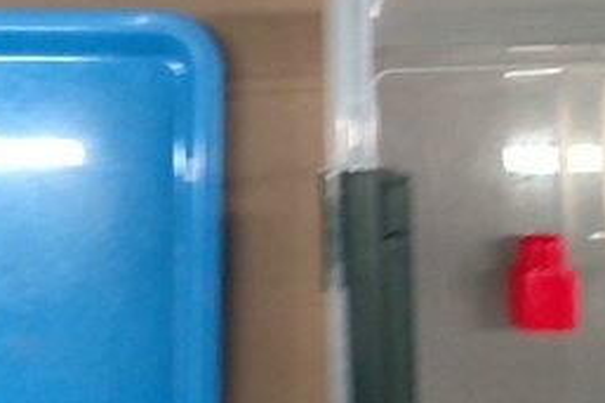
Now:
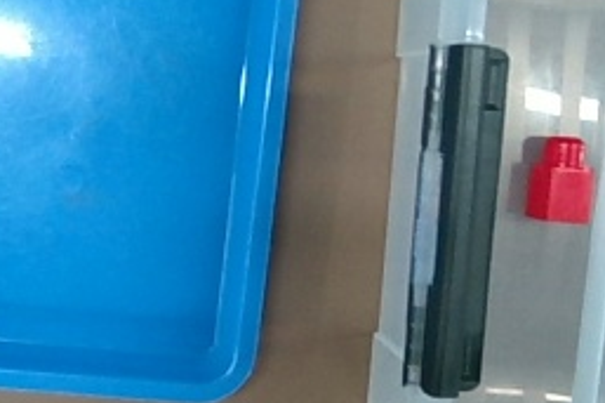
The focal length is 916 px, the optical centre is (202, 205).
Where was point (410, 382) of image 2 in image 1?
out of view
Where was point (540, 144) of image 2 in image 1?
[514, 244]
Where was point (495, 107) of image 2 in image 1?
[400, 233]
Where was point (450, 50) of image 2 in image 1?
[342, 178]
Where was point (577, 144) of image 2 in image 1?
[553, 242]
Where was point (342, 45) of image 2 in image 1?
[282, 160]
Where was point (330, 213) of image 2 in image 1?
[289, 340]
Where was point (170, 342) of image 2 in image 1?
out of view
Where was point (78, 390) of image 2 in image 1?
out of view
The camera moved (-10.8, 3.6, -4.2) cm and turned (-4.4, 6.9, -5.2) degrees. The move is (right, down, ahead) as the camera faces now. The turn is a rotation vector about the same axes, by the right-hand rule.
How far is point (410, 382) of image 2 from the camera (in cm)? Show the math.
Same point in image 1: out of view, so can't triangulate
Depth by eye: about 46.9 cm
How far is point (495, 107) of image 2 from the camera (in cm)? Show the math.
Same point in image 1: (400, 233)
Lens distortion: small
Without the rotation = (400, 233) rotated by (4.4, -6.9, 5.2) degrees = (287, 175)
Disparity in x = 287 - 495 = -208 px
Pixels from centre = 287 - 202 = 85 px
Depth = (focal length * move right - pixels from centre * move ahead) / disparity = (916 * (-10.8) - 85 * (-4.2)) / (-208) = (-9892.8 - (-357)) / (-208) = -9535.8 / (-208) = 45.8 cm
